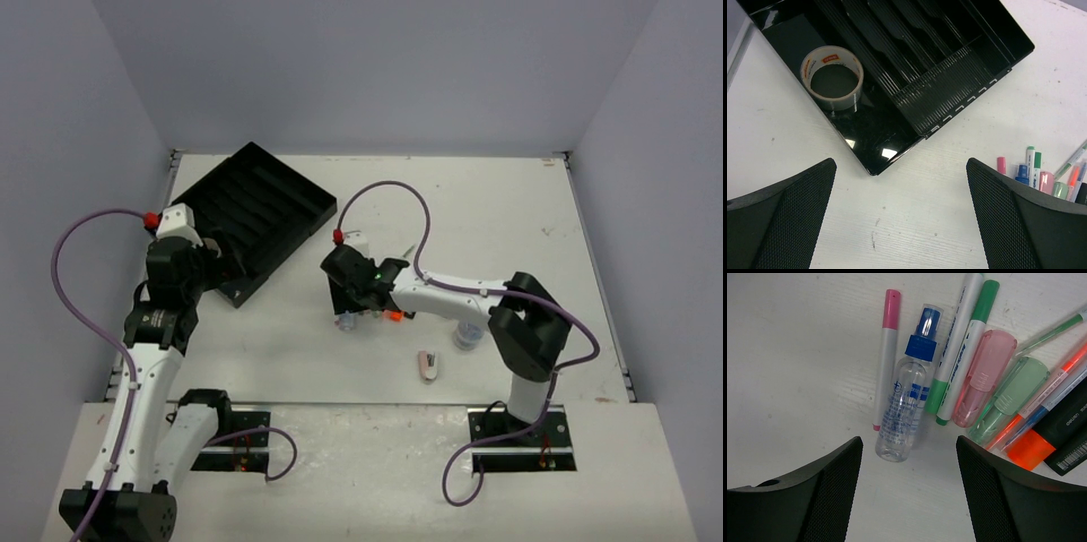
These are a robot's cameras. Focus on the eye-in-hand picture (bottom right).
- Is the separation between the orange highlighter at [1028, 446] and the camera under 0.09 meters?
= No
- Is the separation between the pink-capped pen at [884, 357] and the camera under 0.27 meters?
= Yes
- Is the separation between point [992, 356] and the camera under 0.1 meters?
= No
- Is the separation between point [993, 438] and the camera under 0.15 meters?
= No
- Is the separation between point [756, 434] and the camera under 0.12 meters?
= No
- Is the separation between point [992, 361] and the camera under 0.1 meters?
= No
